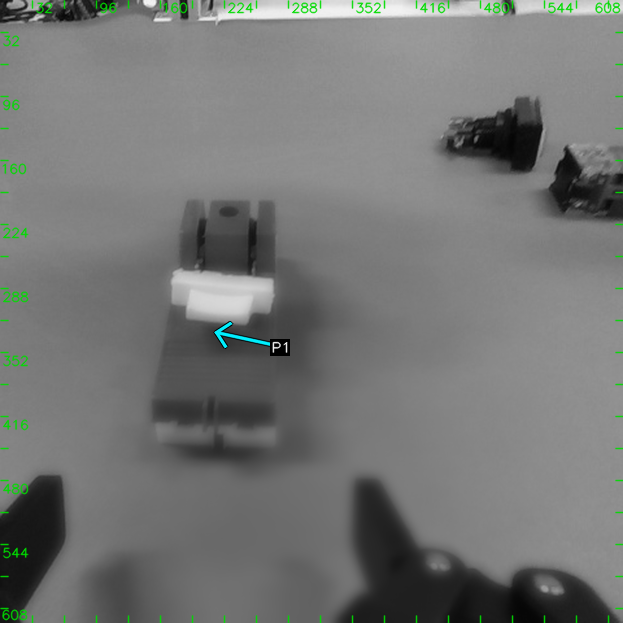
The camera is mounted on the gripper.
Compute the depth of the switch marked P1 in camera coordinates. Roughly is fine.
About 193 mm from the camera.
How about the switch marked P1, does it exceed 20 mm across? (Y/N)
Y
